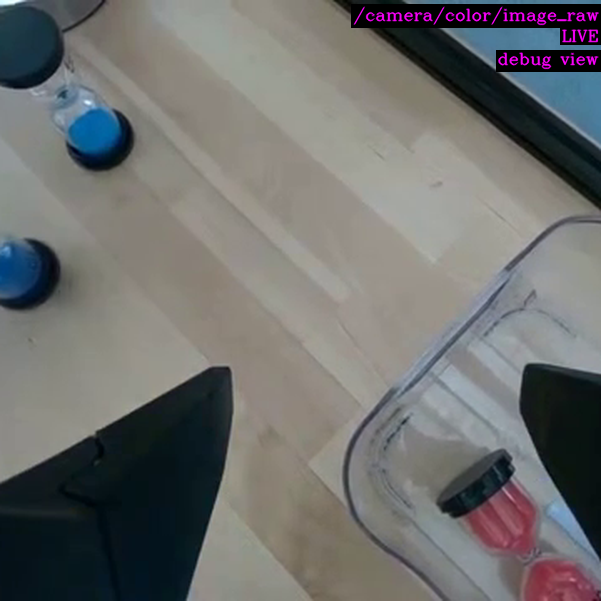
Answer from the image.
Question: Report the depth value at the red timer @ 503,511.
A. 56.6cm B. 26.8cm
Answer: B

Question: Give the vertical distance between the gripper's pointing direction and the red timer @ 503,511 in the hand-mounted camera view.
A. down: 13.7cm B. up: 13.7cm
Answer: A

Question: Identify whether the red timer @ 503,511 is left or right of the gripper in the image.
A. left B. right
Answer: B

